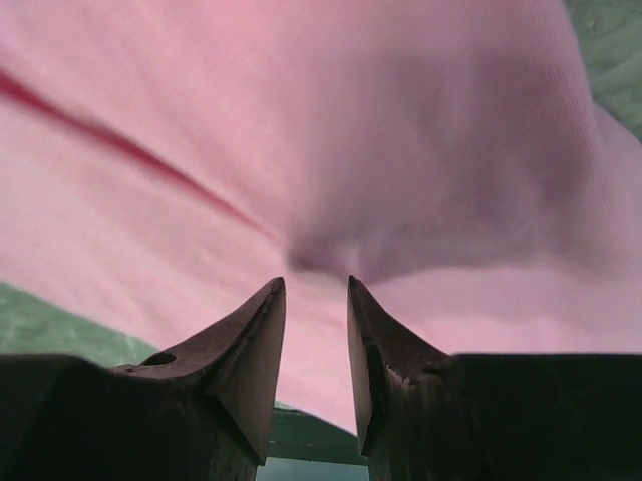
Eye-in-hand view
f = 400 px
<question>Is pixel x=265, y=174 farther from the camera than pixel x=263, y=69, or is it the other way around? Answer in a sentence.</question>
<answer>Of the pair pixel x=265, y=174 and pixel x=263, y=69, the one farther out is pixel x=265, y=174.</answer>
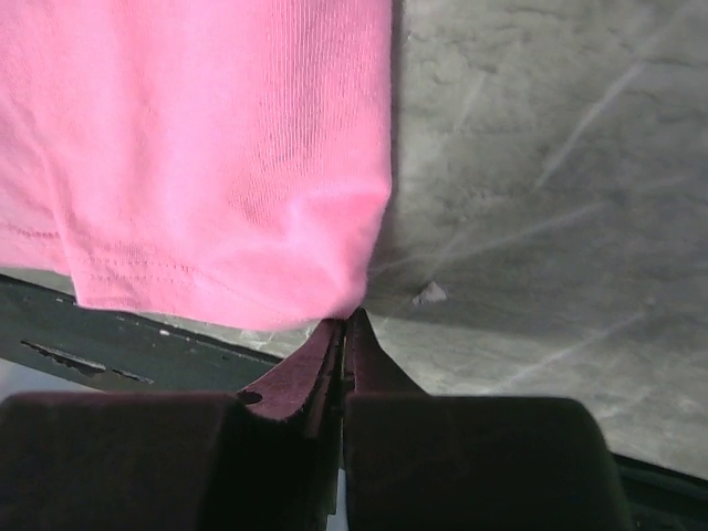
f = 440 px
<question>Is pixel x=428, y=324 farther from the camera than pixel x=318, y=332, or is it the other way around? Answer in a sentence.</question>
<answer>Of the pair pixel x=428, y=324 and pixel x=318, y=332, the one farther out is pixel x=428, y=324.</answer>
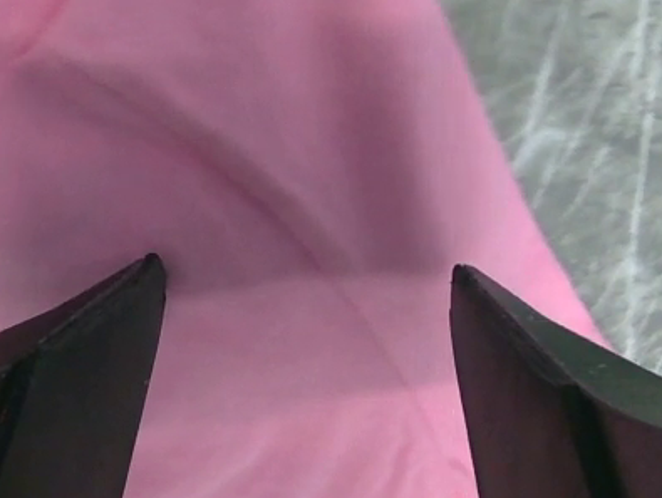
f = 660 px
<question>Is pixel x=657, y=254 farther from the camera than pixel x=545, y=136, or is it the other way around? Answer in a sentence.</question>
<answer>Of the pair pixel x=657, y=254 and pixel x=545, y=136, the one farther out is pixel x=657, y=254.</answer>
